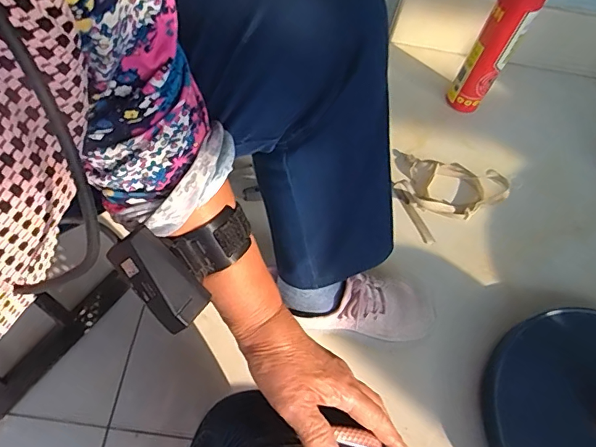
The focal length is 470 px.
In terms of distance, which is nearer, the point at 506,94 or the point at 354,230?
the point at 354,230

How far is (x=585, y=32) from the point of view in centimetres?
85.0

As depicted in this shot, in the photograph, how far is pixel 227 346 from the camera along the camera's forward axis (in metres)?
0.64

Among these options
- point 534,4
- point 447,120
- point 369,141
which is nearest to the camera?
point 369,141

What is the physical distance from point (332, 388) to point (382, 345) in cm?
31.3

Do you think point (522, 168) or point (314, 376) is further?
point (522, 168)

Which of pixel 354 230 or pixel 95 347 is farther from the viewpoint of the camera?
pixel 95 347

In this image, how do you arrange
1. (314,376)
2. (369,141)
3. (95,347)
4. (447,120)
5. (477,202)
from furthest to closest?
(447,120) > (477,202) > (95,347) > (369,141) > (314,376)

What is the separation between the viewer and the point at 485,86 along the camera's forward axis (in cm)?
79.8

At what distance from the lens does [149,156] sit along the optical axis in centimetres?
29.2

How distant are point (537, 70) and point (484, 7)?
18.6cm

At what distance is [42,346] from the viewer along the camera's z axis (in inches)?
23.29

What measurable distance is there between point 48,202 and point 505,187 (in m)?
0.73

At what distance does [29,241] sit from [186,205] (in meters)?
0.10

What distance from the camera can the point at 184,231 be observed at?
1.044 ft

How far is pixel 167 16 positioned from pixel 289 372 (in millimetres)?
245

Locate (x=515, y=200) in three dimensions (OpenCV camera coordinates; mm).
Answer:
(363, -38, 777)

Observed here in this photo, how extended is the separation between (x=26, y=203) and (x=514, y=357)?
2.057 feet

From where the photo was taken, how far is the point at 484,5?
83.4 centimetres

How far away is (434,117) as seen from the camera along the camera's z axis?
86.2 cm

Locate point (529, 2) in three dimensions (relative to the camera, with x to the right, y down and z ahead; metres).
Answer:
(0.335, -0.318, 0.672)

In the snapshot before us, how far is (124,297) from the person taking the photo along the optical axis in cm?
63.1

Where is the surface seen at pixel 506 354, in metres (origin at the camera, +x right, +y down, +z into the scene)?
(0.285, 0.179, 0.638)
